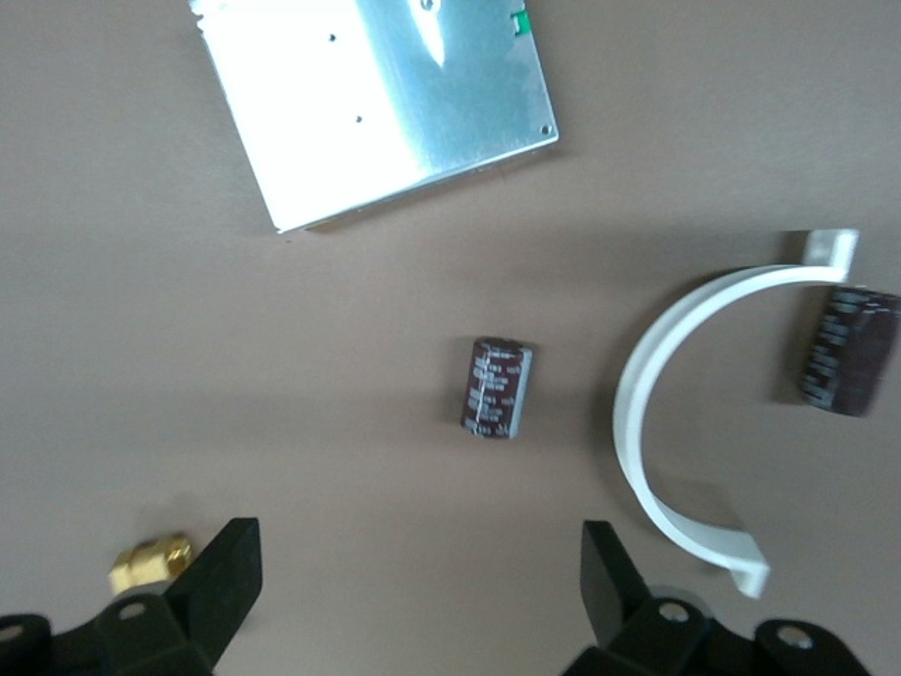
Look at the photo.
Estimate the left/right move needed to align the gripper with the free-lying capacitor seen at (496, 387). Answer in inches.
1.2 in right
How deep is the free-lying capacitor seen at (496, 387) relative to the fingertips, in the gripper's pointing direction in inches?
4.2 in
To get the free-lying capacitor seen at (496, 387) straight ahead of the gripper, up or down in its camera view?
Up
